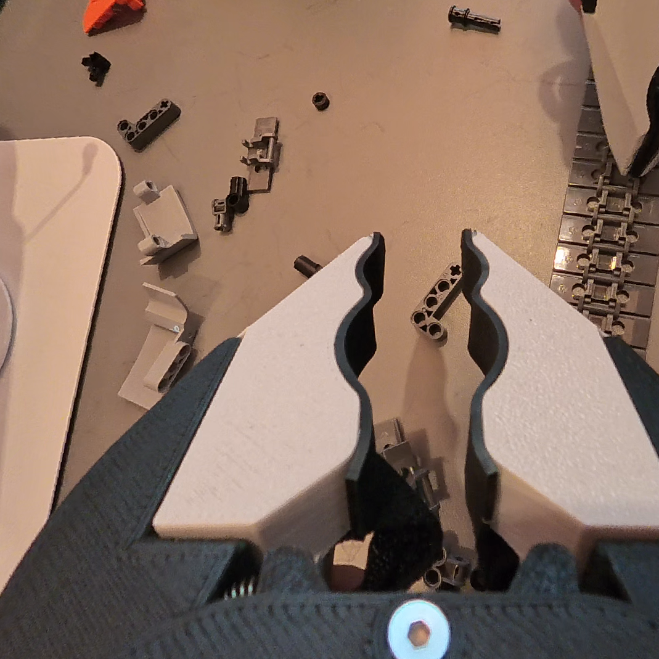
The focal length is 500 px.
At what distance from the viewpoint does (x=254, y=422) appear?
0.082m

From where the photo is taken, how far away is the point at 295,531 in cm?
7.0

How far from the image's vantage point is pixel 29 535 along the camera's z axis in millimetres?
262

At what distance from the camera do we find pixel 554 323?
3.58 inches

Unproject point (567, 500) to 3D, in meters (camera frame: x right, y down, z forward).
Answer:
(0.032, 0.022, 0.063)

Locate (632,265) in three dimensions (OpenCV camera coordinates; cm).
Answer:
(11.7, -2.5, 17.1)

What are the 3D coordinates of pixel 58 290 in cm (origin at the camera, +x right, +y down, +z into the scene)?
(-13.0, -2.2, 27.9)

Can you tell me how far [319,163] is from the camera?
0.769ft

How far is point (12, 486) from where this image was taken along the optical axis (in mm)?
270

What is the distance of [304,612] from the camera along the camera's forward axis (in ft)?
0.179

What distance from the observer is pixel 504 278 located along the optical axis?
105 millimetres

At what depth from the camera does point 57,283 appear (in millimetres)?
281
